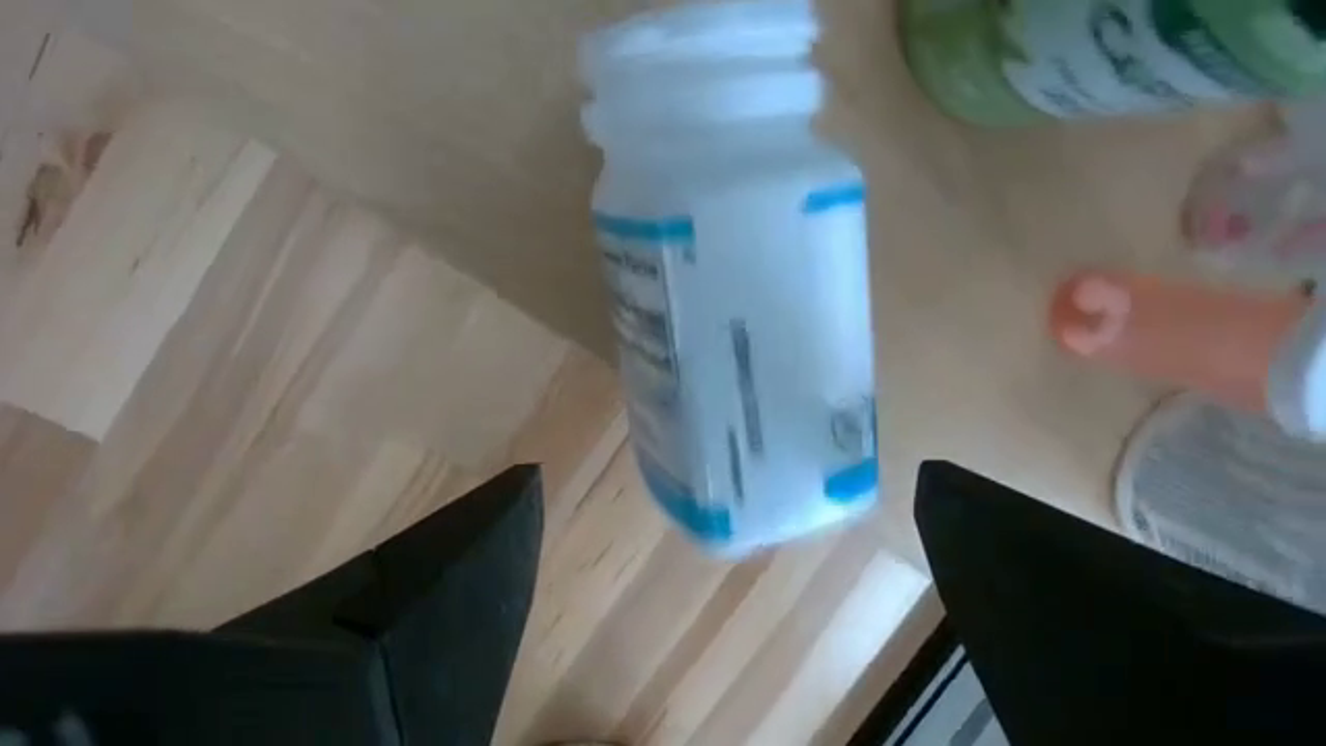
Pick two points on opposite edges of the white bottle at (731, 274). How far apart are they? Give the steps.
Actual size: about 3.8 cm
Edge pixels: (612, 296), (867, 251)
Apparent size = sqrt((867 - 612)^2 + (296 - 251)^2) = 259 px
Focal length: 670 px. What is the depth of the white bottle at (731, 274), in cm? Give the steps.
Distance = focal length * actual size / apparent size = 670 * 3.8 / 259 = 9.8 cm
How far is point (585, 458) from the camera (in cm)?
30.7
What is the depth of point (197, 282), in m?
0.245
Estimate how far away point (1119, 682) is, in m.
0.064
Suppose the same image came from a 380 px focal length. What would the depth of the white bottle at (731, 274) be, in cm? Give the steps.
Distance = focal length * actual size / apparent size = 380 * 3.8 / 259 = 5.6 cm
